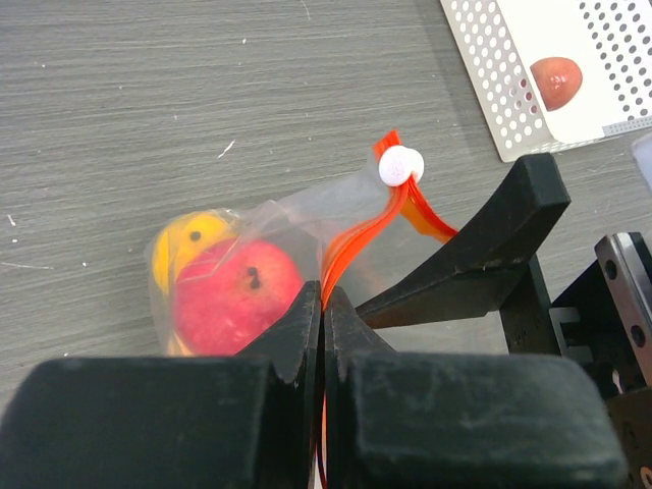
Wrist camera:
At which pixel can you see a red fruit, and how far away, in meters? (235, 307), 0.218 metres
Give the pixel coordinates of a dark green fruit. I'd need a view that shows the dark green fruit, and this one doesn't.
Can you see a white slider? yes
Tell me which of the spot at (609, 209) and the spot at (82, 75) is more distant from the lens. It would be the spot at (609, 209).
